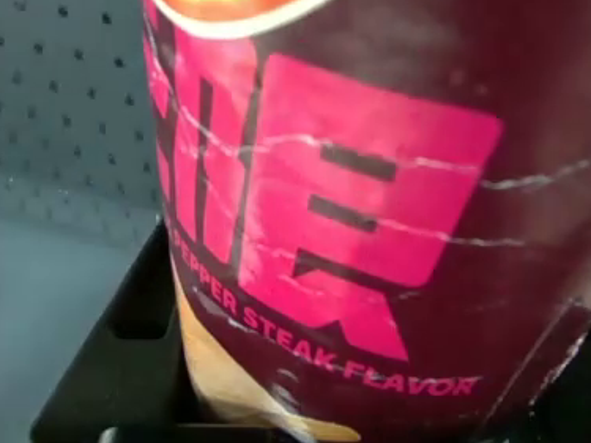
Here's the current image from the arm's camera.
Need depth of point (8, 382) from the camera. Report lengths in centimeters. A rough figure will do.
36cm

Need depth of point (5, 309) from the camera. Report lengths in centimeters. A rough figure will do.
40cm

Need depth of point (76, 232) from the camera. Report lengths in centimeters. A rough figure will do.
45cm

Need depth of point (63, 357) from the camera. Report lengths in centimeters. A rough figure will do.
37cm

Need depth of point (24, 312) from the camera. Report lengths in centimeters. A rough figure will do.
40cm

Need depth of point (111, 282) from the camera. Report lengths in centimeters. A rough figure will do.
41cm

